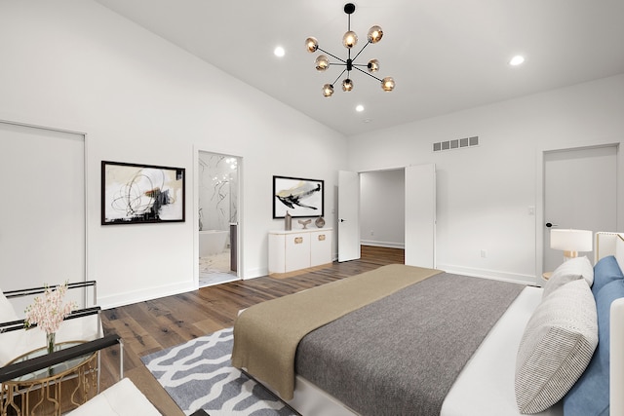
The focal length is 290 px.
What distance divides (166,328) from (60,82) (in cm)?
291

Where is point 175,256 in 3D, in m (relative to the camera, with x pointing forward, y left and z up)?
(4.06, 1.92, -0.69)

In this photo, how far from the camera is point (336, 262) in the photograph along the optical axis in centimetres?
630

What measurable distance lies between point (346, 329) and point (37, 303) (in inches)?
64.1

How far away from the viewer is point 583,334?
95 centimetres

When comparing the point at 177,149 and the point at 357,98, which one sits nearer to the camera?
the point at 177,149

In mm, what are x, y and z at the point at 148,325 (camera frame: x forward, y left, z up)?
(2961, 1681, -1214)

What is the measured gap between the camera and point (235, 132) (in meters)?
4.69

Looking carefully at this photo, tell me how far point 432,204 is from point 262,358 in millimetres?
4440

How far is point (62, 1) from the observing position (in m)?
3.17

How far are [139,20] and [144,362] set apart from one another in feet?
12.9

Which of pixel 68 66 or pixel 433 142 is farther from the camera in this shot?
pixel 433 142

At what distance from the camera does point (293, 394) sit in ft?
5.29

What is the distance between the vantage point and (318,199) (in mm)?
6156

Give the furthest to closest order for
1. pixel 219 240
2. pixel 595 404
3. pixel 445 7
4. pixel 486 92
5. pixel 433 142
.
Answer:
1. pixel 219 240
2. pixel 433 142
3. pixel 486 92
4. pixel 445 7
5. pixel 595 404

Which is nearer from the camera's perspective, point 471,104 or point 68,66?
point 68,66

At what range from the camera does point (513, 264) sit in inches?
178

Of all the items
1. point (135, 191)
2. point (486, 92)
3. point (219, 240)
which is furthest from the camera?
point (219, 240)

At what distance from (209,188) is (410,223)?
5.51 metres

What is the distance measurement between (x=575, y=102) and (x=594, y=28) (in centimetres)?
141

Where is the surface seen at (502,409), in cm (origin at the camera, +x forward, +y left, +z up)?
(101, -67, -71)

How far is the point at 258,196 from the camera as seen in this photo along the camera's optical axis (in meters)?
5.05

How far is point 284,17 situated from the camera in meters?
3.31
